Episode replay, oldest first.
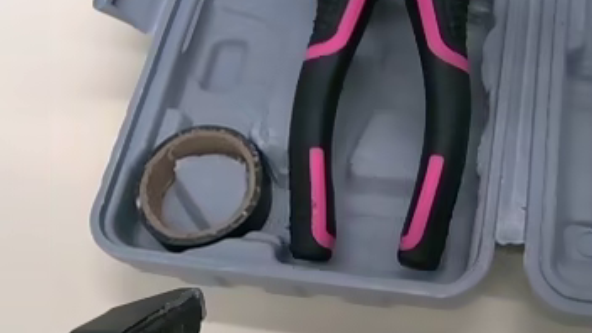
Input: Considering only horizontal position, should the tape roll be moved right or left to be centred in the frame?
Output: Right
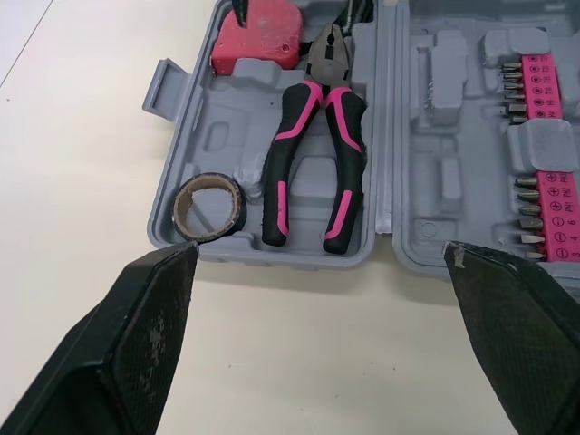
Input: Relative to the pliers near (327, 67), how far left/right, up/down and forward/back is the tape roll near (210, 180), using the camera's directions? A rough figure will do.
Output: Left by 69 mm, down by 72 mm, back by 17 mm
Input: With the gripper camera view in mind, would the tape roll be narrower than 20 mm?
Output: No
